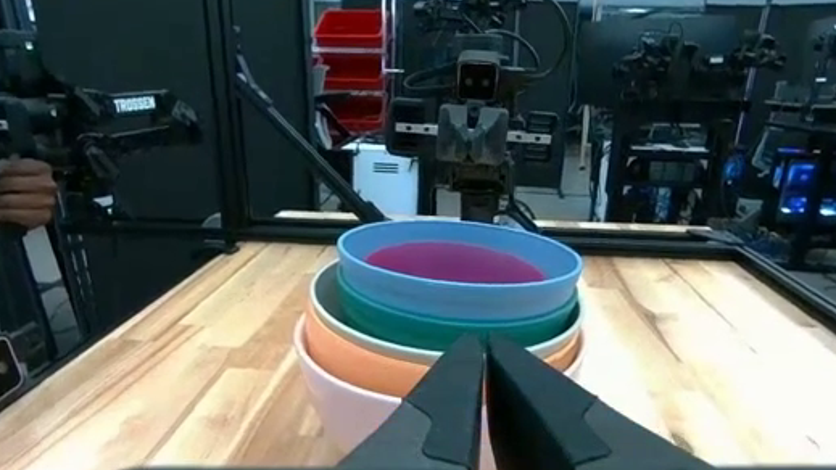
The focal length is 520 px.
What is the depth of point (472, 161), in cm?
53.2
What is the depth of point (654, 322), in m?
0.551
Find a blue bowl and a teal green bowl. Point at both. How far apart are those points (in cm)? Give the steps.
Blue bowl: pixel (450, 300), depth ≈ 26.2 cm
Teal green bowl: pixel (397, 325), depth ≈ 26.9 cm
Difference across the image ≈ 3.0 cm
Depth difference = 26.9 − 26.2 = 0.7 cm
Straight-line distance = √(difference across the image² + depth difference²) = √(3.0² + 0.7²) = 3.1 cm
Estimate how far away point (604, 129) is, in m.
2.751
